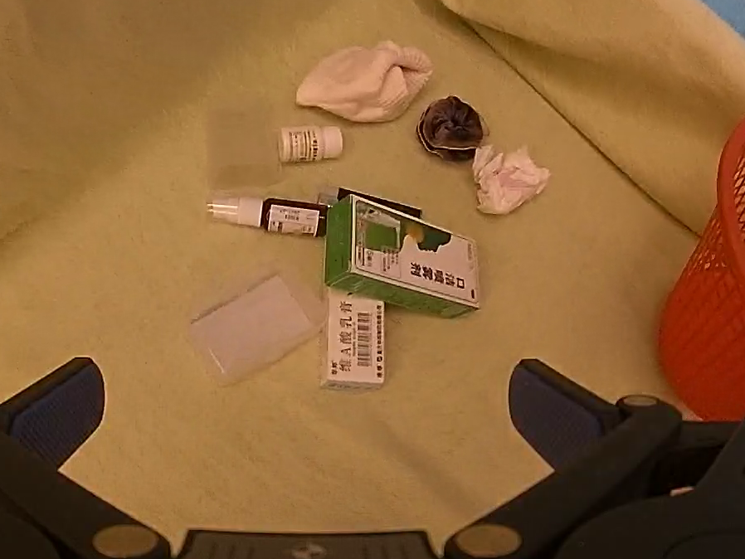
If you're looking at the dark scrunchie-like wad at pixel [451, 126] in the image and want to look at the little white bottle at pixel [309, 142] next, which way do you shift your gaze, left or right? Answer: left
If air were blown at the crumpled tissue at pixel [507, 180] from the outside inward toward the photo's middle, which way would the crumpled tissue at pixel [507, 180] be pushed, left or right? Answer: left
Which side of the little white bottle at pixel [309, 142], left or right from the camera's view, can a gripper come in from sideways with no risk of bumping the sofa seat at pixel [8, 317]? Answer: right
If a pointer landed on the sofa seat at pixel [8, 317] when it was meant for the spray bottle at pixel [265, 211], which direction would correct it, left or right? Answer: right
